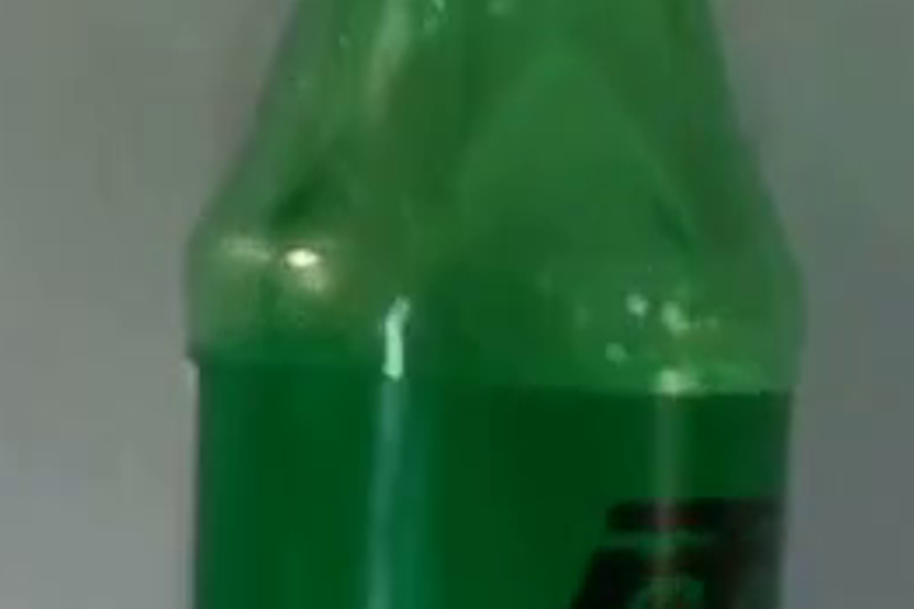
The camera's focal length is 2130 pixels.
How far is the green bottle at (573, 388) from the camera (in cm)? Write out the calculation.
True size ≈ 5.7 cm
Opposite edges: (201, 378), (789, 394)
Size in pixels = √((789 - 201)² + (394 - 378)²) = 588 px
Depth = focal length × true size / size in pixels = 2130 × 5.7 / 588 = 20.6 cm
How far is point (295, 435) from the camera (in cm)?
20.1
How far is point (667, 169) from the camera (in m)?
0.202
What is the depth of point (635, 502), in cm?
19.4
